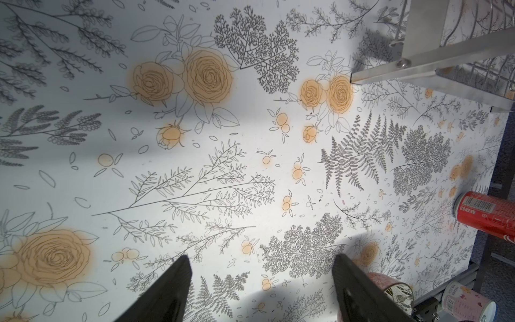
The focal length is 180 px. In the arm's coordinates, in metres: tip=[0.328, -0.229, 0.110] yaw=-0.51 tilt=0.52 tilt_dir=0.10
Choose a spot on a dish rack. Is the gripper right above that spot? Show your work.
Dish rack: pixel (437, 67)
Where the gripper would land: (220, 199)
Offset right in the image ≈ 0.160 m
Offset up in the image ≈ 0.108 m
Image right, in the arm's axes = (cos(yaw), sin(yaw)) = (cos(-0.51), sin(-0.51)) = (0.873, -0.488)
Image up, in the arm's axes = (-sin(yaw), cos(yaw)) = (0.488, 0.873)
Move = offset right × image right + offset up × image up = 0.160 × (0.873, -0.488) + 0.108 × (0.488, 0.873) = (0.192, 0.016) m
Goal = tip + move = (0.328, -0.229) + (0.192, 0.016) = (0.520, -0.213) m
Distance to move = √(0.192² + 0.016²) = 0.193 m
Lined up (within 0.02 m)? 0.193 ≥ 0.02, so no
